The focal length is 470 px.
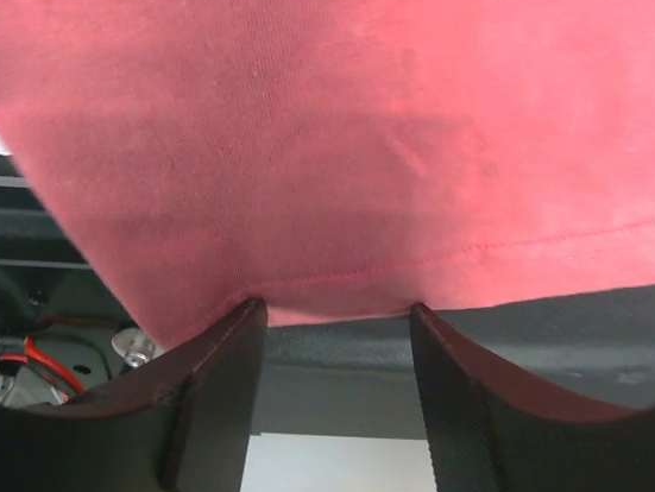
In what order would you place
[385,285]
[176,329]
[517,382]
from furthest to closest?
[176,329], [385,285], [517,382]

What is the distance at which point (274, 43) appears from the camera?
0.290ft

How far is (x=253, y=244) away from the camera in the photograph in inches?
4.73

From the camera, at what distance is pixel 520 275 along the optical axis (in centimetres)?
12.4

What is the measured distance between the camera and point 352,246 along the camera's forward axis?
0.119 m

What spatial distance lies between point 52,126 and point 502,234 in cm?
10.6

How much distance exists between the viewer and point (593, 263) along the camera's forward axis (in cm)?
12.1

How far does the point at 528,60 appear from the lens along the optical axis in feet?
0.292

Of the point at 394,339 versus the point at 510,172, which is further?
the point at 394,339

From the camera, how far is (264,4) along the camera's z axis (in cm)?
8.4

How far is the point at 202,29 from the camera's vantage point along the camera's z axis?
87 millimetres

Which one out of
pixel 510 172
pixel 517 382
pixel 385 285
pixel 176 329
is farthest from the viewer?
pixel 176 329

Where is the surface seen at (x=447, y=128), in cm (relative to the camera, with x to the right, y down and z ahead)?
(2.6, -2.5, 9.9)

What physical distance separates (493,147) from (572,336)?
8.3 centimetres

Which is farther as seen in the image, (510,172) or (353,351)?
(353,351)

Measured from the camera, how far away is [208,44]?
3.50 inches

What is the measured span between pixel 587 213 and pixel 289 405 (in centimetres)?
13.1

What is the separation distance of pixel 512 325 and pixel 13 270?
0.492 ft

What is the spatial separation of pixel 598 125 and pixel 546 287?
49 millimetres

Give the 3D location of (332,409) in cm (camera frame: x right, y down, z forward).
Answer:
(0.2, 6.7, 18.9)

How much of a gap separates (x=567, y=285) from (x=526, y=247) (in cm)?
2.3

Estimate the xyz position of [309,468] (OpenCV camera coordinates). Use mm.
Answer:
(-9, 113, 234)

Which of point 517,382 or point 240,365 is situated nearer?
point 517,382
